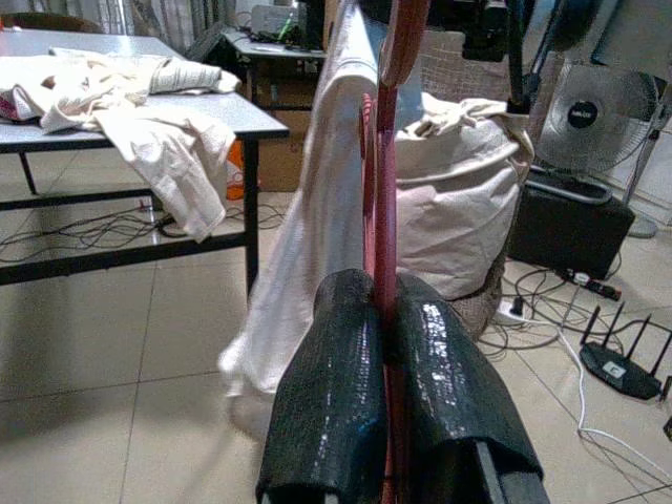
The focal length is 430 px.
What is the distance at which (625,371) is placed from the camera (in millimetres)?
1203

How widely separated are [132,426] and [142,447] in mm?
58

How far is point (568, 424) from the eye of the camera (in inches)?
42.53

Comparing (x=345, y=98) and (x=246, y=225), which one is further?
(x=246, y=225)

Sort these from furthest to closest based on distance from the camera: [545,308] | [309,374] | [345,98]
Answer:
[545,308] > [345,98] > [309,374]

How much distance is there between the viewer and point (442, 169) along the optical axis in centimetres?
74.7

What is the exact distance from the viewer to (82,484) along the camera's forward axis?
827 millimetres

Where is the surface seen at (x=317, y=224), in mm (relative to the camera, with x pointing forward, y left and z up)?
(300, 17, 19)

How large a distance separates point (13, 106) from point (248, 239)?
41.4cm

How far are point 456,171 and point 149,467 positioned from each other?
84.6cm

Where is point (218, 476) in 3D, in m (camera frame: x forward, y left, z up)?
(0.879, 0.257, -0.467)

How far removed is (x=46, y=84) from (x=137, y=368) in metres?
0.686

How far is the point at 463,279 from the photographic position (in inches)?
29.25

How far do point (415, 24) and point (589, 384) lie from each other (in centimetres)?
138.6

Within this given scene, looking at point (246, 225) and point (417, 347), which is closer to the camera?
point (417, 347)

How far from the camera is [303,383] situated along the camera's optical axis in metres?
0.064

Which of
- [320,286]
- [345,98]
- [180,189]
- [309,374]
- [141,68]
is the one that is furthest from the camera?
[141,68]

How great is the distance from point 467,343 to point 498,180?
72.3 cm

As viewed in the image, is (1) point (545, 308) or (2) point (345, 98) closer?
(2) point (345, 98)

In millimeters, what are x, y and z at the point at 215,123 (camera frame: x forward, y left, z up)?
(674, 201, 202)

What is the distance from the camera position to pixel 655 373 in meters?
1.256

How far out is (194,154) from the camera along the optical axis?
0.654 metres

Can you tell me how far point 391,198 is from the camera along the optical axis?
7.9 cm
